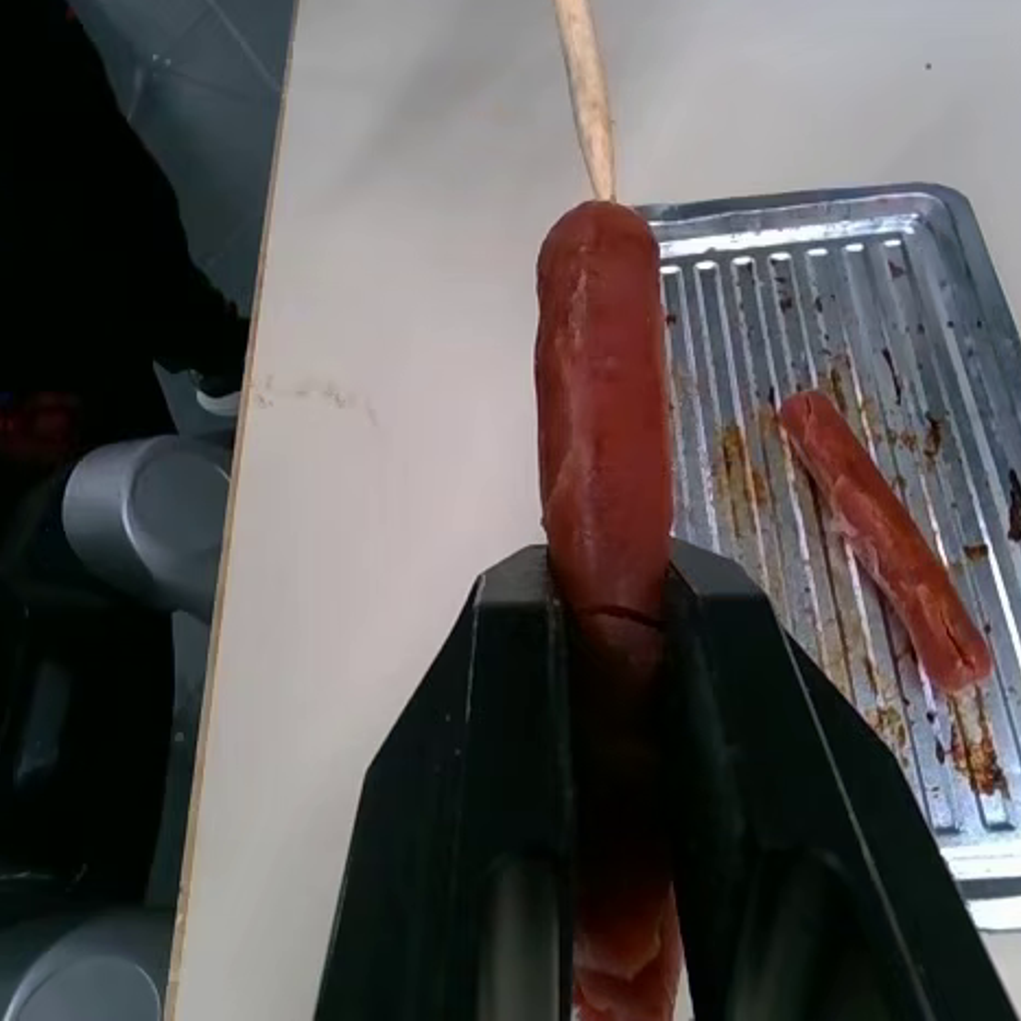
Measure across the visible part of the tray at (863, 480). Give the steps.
Actual span ~ 22.4 cm
Endpoints: (766, 198), (1017, 928)
Span in pixels = sqrt((1017 - 766)**2 + (928 - 198)**2) = 772 px
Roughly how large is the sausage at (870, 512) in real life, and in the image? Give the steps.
Actual span ~ 9.0 cm
Endpoints: (800, 394), (973, 683)
Span in pixels = sqrt((973 - 800)**2 + (683 - 394)**2) = 337 px
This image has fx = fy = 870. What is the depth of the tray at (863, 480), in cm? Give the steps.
Distance from the camera = focal length * actual span / span in pixels = 870 * 22.4 / 772 = 25.2 cm
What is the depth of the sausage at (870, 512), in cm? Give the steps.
Distance from the camera = focal length * actual span / span in pixels = 870 * 9.0 / 337 = 23.2 cm
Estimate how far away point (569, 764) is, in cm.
6.1
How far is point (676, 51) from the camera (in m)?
0.344
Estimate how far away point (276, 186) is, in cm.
35.1
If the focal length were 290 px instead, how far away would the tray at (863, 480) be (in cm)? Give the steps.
Distance from the camera = focal length * actual span / span in pixels = 290 * 22.4 / 772 = 8.4 cm
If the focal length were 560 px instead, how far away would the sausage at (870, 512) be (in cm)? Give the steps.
Distance from the camera = focal length * actual span / span in pixels = 560 * 9.0 / 337 = 15.0 cm
